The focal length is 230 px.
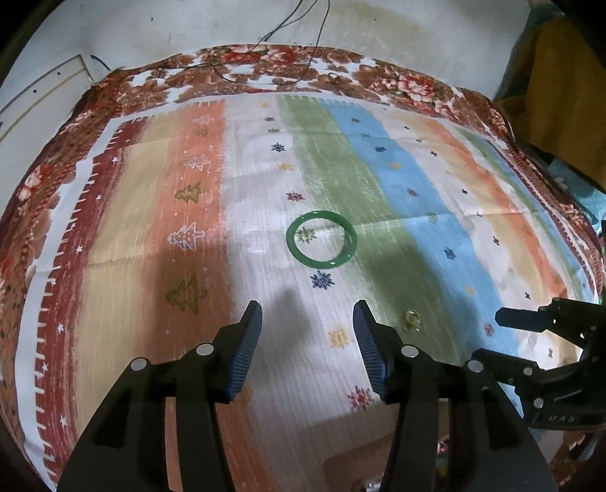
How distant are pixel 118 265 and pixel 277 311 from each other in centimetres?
18.4

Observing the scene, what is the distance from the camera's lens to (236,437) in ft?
0.42

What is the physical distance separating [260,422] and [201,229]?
0.651 ft

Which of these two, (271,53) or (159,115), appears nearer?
(159,115)

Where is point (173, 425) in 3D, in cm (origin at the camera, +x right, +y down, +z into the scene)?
(-10.5, 13.9, 12.2)

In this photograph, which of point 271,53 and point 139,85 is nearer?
point 139,85

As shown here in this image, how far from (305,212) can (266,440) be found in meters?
0.24

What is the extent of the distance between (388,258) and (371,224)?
0.164 feet

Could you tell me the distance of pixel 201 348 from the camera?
0.251 feet

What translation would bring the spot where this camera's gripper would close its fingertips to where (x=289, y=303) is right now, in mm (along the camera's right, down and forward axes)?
(-16, 14, 77)

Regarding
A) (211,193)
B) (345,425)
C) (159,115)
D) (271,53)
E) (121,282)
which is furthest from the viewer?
(271,53)

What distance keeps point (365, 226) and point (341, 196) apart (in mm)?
55

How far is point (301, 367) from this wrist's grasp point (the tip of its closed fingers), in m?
0.08

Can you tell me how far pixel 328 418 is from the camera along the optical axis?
0.15 m

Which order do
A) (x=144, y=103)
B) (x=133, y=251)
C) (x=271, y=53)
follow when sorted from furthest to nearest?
(x=271, y=53), (x=144, y=103), (x=133, y=251)

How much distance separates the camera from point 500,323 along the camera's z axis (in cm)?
14.7

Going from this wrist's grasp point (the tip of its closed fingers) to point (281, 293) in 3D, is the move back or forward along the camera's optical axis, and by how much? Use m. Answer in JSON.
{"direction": "forward", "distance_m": 0.081}

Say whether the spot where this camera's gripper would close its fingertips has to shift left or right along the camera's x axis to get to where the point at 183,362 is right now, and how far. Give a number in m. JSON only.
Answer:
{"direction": "left", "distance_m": 0.044}

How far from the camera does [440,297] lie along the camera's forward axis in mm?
235

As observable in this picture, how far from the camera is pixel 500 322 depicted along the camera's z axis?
14.7 centimetres

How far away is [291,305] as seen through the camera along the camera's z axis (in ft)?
0.68

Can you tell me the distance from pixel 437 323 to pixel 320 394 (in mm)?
146

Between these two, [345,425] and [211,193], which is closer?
[345,425]

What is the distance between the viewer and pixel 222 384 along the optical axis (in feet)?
0.21

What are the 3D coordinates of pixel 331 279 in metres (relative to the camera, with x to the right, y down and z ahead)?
(0.024, 0.029, 0.228)

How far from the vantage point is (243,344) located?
0.09m

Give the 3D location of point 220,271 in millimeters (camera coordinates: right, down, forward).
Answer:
(-84, 20, 214)
